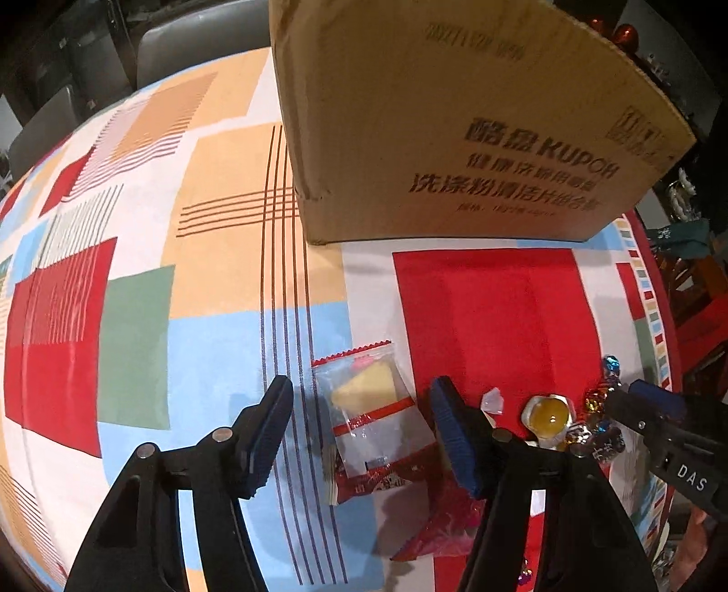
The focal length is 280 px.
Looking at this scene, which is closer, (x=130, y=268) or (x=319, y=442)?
(x=319, y=442)

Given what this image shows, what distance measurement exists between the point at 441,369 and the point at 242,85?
14.37 inches

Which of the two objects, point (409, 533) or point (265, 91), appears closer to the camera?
point (409, 533)

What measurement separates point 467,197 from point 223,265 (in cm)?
14.7

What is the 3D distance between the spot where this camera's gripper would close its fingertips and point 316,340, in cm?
3.5

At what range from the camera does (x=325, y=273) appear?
0.161 metres

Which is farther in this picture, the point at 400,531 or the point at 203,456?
the point at 400,531

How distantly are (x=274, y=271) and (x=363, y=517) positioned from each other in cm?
14.9

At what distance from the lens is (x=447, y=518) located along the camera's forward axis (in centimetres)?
10.0

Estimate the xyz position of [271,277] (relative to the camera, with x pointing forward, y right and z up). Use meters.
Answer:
(0.159, -0.052, 0.019)

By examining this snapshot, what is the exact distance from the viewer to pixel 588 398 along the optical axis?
0.146 metres

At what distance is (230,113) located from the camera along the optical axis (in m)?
0.212

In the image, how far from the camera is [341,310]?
6.10 inches

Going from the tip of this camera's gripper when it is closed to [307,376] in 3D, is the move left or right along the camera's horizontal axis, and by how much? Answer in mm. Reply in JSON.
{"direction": "left", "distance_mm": 28}

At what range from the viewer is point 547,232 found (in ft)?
0.550

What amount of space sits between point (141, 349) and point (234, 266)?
84 mm

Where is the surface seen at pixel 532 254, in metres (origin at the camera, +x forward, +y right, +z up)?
(0.177, 0.127, 0.041)

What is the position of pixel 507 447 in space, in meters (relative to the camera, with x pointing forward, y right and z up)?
(0.069, 0.045, -0.042)

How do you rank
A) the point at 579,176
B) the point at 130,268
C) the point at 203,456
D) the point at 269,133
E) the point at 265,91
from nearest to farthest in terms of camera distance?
the point at 203,456
the point at 579,176
the point at 130,268
the point at 269,133
the point at 265,91

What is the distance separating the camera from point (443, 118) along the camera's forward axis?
0.080 meters

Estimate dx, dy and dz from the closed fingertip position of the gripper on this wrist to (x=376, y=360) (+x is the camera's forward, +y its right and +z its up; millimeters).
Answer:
(17, 9, 8)

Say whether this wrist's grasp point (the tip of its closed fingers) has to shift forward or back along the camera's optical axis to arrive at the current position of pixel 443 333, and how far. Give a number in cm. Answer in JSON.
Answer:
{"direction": "forward", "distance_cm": 2.4}

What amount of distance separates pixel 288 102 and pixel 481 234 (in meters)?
0.144

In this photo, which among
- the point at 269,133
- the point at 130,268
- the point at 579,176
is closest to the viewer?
the point at 579,176

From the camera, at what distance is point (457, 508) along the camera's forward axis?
0.334 ft

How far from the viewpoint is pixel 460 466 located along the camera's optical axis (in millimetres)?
77

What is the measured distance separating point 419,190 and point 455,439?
0.352 ft
